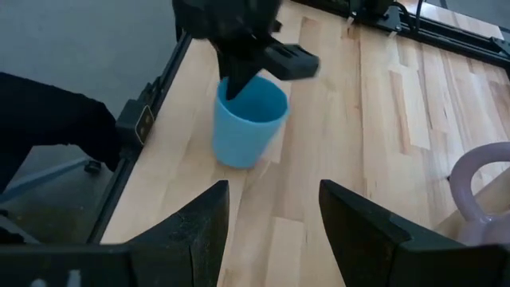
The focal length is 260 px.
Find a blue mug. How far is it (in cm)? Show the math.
Pixel: (240, 144)
Opposite edges: (213, 119), (280, 124)
Span in the image = sqrt((280 - 213)**2 + (124 - 119)**2) = 67 px
Physical span ~ 8.1 cm
Depth = focal length * physical span / span in the image = 260 * 8.1 / 67 = 31.4 cm
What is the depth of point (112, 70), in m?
1.41
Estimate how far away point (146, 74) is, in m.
1.44
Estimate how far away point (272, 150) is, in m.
0.40
